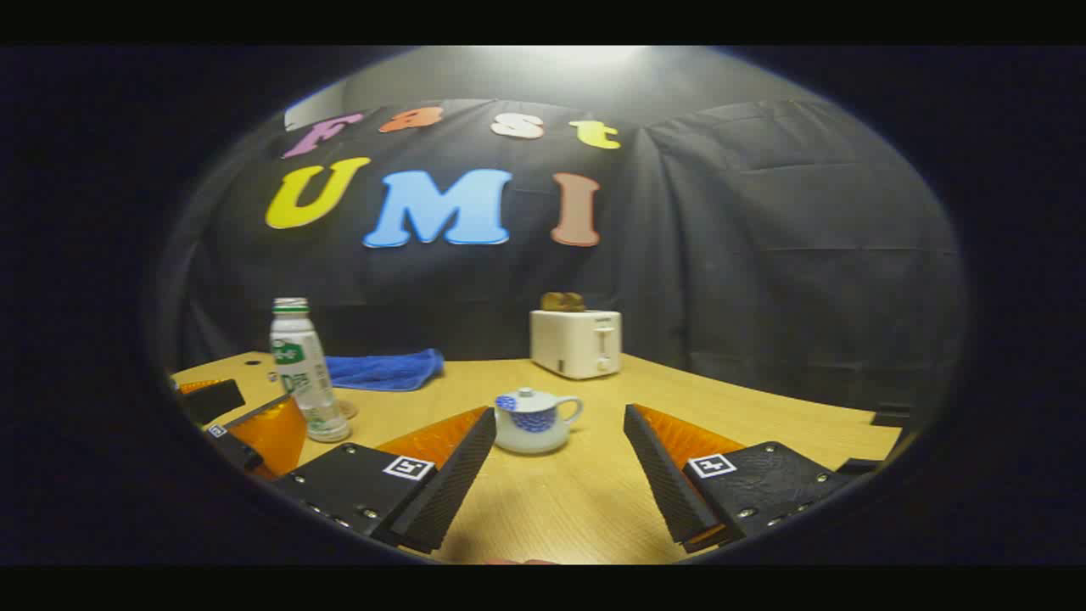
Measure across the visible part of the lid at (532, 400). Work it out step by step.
Real size ≈ 5.8 cm
Opposite edges: (497, 397), (554, 402)
Apparent size = sqrt((554 - 497)^2 + (402 - 397)^2) = 57 px
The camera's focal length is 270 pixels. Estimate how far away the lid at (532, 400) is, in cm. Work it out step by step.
Distance = focal length * real size / apparent size = 270 * 5.8 / 57 = 27.5 cm
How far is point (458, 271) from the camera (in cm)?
66.4
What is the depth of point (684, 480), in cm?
6.4
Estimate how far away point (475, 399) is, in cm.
41.9
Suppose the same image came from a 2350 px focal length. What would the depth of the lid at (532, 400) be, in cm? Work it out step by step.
Distance = focal length * real size / apparent size = 2350 * 5.8 / 57 = 239.1 cm
